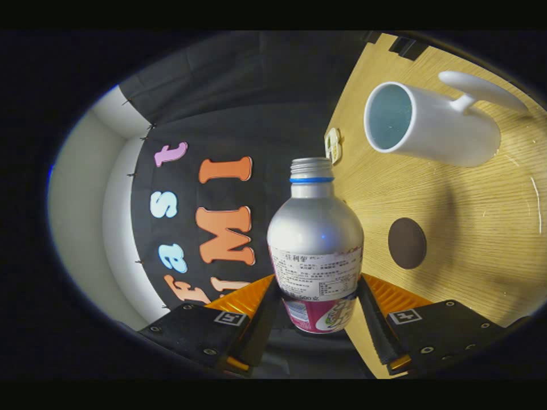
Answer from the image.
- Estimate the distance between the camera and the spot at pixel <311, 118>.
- Approximately 0.670 meters.
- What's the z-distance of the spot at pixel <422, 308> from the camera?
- Approximately 0.055 meters.
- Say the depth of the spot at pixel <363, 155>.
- Approximately 0.289 meters.
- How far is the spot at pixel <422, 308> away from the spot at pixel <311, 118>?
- Approximately 0.774 meters.
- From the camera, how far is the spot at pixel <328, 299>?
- Approximately 0.100 meters.
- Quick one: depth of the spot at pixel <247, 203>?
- Approximately 0.781 meters.
